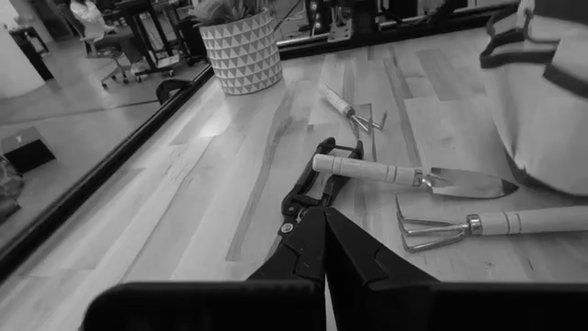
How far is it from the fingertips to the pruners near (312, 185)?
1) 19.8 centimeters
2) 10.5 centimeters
1
